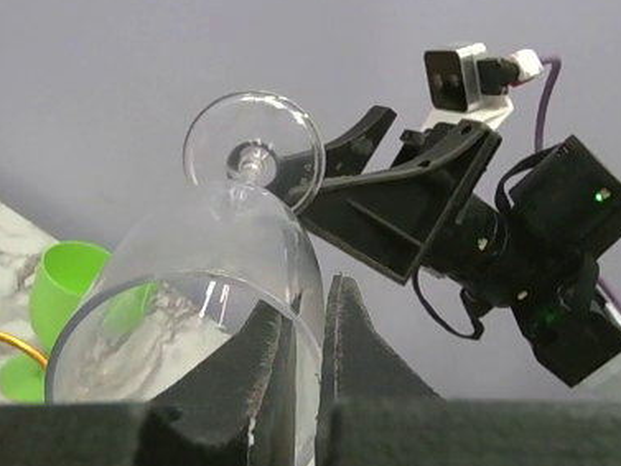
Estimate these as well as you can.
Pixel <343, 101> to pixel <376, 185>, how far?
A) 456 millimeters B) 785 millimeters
A) 456 millimeters

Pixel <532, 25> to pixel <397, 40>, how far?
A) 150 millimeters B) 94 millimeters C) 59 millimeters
A) 150 millimeters

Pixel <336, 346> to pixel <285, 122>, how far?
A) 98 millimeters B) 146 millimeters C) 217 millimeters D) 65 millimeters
C) 217 millimeters

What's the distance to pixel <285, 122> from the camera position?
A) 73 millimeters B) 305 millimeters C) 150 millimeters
B) 305 millimeters

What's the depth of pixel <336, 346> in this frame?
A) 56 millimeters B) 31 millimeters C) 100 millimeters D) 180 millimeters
C) 100 millimeters

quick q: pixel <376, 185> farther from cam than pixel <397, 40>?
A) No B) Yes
A) No

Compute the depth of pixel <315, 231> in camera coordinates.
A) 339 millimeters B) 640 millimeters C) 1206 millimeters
A) 339 millimeters

